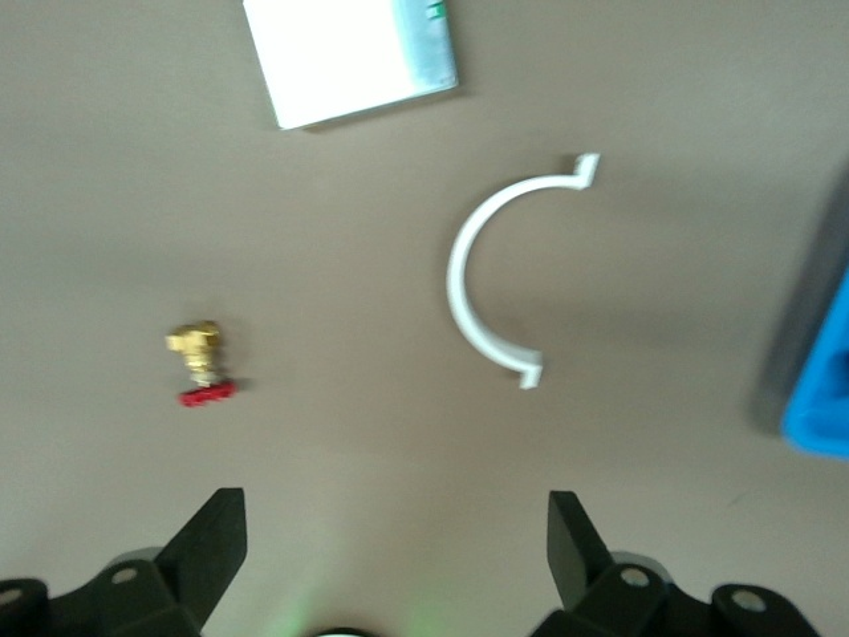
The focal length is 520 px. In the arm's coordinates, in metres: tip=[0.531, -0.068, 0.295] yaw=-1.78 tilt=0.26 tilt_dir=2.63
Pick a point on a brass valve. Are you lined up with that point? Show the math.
Brass valve: pixel (202, 358)
Going straight down, the gripper lands at: (443, 279)
Offset right in the picture ≈ -0.224 m
Offset up in the picture ≈ -0.071 m
Picture right, in the arm's axes = (cos(yaw), sin(yaw)) = (cos(-1.78), sin(-1.78)) = (-0.208, -0.978)
Picture up, in the arm's axes = (-sin(yaw), cos(yaw)) = (0.978, -0.208)
Move = offset right * picture right + offset up * picture up = -0.224 * (-0.208, -0.978) + (-0.071) * (0.978, -0.208) = (-0.023, 0.234) m
New position = tip + move = (0.531, -0.068) + (-0.023, 0.234) = (0.508, 0.166) m
Distance to move = sqrt((-0.023)^2 + 0.234^2) = 0.235 m
Lined up (within 0.02 m)? 0.235 >= 0.02, so no
